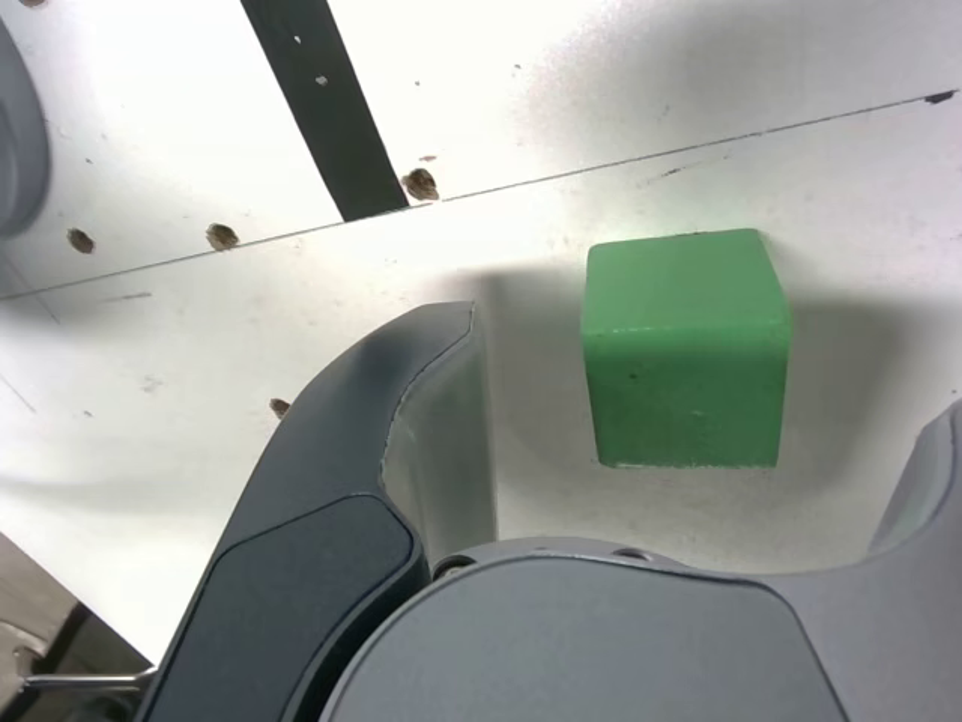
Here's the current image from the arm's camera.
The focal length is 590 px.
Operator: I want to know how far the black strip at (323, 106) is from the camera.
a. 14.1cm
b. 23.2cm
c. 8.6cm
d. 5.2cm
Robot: a.
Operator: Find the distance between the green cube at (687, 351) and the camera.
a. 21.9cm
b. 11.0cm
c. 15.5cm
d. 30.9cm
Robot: b.
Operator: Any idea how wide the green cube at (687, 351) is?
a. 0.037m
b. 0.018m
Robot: a.
